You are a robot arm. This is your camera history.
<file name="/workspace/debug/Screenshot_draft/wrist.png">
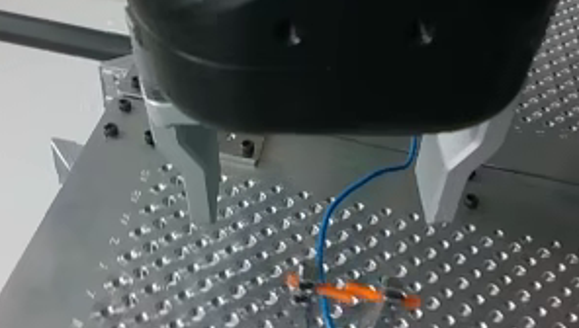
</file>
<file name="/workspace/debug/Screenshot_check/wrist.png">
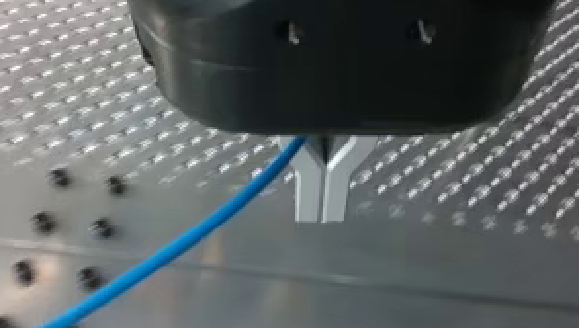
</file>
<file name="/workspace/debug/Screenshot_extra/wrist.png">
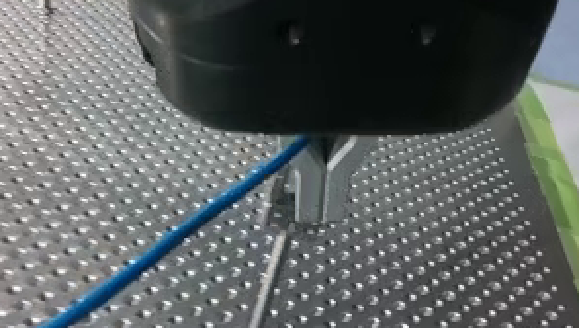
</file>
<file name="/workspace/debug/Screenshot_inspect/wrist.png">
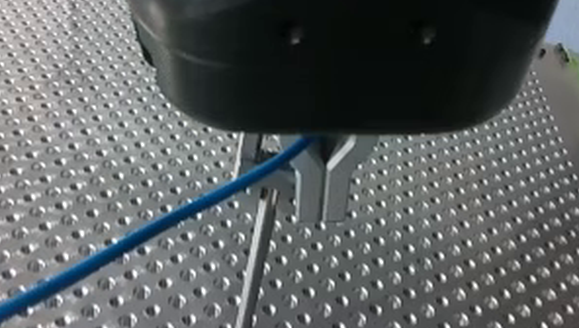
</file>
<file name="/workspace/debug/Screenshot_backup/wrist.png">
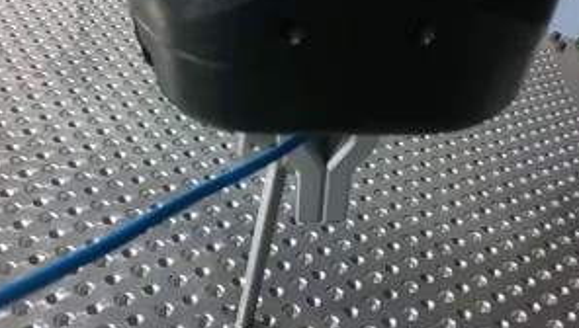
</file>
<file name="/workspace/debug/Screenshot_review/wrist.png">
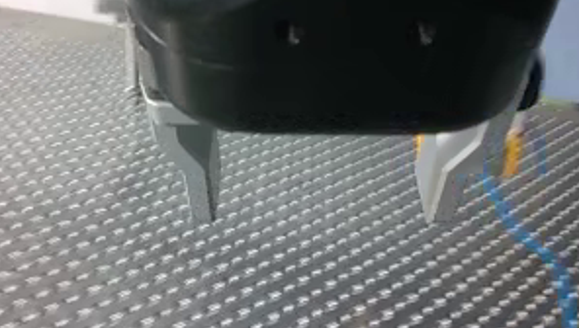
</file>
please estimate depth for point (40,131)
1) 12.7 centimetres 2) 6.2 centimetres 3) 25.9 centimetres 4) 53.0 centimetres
4)
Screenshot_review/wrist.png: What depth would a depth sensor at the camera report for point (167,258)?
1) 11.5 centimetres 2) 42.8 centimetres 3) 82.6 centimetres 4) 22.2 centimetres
2)
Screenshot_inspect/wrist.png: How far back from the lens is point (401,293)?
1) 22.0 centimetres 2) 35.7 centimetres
2)
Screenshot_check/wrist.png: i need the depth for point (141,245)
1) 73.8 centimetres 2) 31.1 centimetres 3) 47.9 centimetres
2)
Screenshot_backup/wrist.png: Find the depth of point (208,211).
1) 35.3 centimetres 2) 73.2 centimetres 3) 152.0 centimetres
1)
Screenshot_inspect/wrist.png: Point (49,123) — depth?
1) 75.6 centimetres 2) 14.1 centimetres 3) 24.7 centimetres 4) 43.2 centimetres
4)
